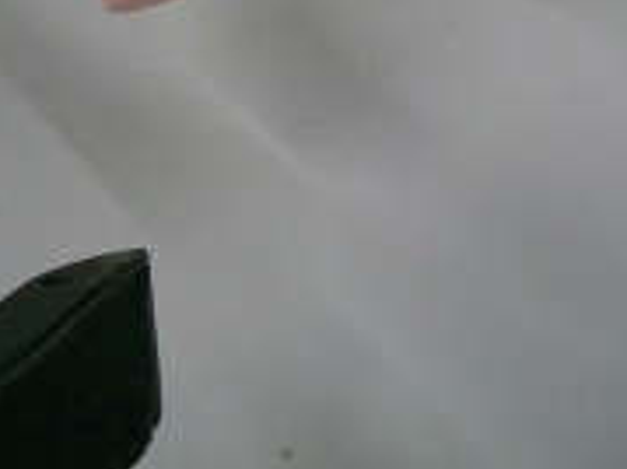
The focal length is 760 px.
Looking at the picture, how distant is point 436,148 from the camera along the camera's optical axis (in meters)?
0.170

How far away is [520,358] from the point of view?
5.29 inches

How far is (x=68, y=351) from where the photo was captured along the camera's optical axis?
7.7 centimetres

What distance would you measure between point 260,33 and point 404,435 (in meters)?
0.123

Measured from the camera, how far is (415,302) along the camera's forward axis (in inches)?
5.82

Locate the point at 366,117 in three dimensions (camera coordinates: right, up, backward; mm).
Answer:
(13, 28, -182)

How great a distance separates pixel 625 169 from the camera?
152mm

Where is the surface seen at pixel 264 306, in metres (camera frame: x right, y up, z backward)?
(-0.009, -0.014, -0.158)

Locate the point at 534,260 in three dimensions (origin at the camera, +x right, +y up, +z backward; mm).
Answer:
(44, -5, -146)

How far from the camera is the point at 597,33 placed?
178mm

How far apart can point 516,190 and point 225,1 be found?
11.1 cm

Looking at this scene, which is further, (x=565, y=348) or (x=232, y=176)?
(x=232, y=176)

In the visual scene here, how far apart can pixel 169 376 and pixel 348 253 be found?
0.042 m

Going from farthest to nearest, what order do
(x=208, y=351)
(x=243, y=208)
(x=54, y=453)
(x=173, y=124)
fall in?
(x=173, y=124) > (x=243, y=208) > (x=208, y=351) > (x=54, y=453)

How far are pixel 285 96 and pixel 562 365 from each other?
9.9cm

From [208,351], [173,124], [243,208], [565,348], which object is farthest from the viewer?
[173,124]

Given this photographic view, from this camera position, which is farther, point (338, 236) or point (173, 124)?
point (173, 124)

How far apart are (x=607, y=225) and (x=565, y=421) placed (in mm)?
42

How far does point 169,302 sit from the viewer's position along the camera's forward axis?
165 mm

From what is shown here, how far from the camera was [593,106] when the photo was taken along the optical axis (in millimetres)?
165

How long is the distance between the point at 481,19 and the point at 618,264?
0.271 ft

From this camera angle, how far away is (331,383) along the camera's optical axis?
0.143m

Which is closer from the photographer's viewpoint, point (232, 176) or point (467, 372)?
point (467, 372)
